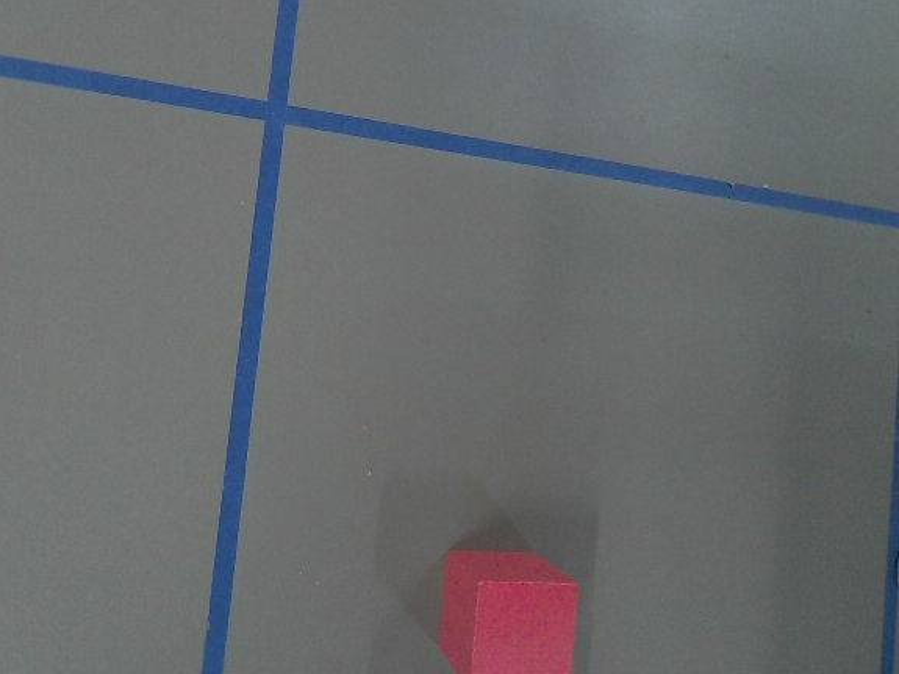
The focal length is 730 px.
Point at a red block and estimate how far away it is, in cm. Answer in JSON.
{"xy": [508, 623], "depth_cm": 33.1}
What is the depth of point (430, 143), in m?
0.384
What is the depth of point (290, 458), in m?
0.362
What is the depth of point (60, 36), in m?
0.343
